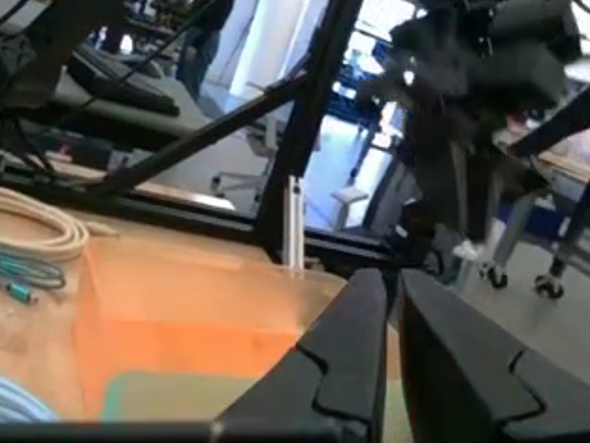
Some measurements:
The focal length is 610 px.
Is the point at column 155, row 138 located more distant from the camera compared to the point at column 6, row 66?
A: No
B: Yes
Answer:
B: Yes
Tell me how far it is between the point at column 176, row 276 and the point at column 146, row 319.
A: 34.2 centimetres
B: 17.7 centimetres
C: 4.7 centimetres
D: 9.1 centimetres
Answer:
C: 4.7 centimetres
Out of the point at column 59, row 259 and the point at column 81, row 221, which is closer in?
A: the point at column 81, row 221
B: the point at column 59, row 259
Answer:
B: the point at column 59, row 259
